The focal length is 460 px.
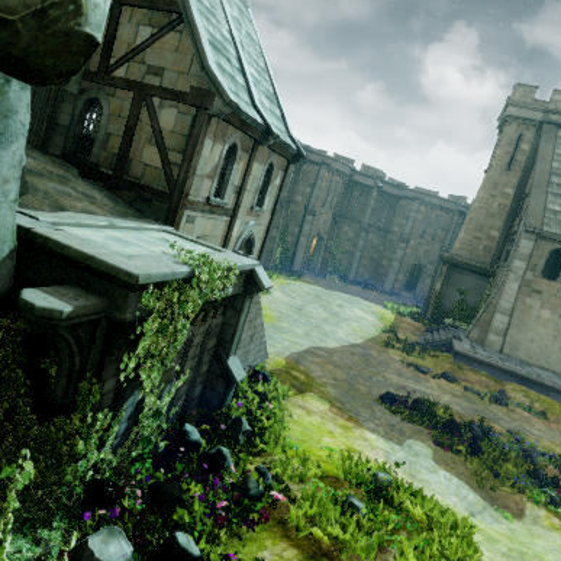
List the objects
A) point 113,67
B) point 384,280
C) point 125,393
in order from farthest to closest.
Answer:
1. point 384,280
2. point 113,67
3. point 125,393

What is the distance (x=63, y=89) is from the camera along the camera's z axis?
1269 centimetres

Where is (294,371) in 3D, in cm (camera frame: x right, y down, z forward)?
(40, 303, 1644)

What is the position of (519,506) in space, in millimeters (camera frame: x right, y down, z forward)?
(5842, 5515, 12992)

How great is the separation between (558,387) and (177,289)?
20562 mm

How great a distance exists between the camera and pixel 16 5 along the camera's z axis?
2.34m

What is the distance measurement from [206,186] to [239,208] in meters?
2.89

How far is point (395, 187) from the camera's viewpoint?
46265 millimetres

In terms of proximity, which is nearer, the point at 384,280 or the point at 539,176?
the point at 539,176

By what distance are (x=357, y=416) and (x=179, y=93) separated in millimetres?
10696

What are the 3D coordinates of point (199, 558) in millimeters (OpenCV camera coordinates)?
(-1096, 3563, 6379)

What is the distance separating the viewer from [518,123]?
30.6 meters

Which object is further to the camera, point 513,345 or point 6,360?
point 513,345

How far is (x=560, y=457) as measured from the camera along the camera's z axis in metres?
17.0

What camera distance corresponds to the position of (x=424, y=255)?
46849mm

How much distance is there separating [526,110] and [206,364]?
93.6 feet

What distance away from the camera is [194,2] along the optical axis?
1227cm

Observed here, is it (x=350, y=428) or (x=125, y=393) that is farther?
(x=350, y=428)

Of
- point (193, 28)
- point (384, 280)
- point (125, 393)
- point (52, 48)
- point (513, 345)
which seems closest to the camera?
point (52, 48)

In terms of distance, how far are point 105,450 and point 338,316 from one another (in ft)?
68.2

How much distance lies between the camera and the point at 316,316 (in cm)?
2587

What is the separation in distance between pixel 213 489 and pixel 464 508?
695 cm

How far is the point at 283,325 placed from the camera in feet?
71.7
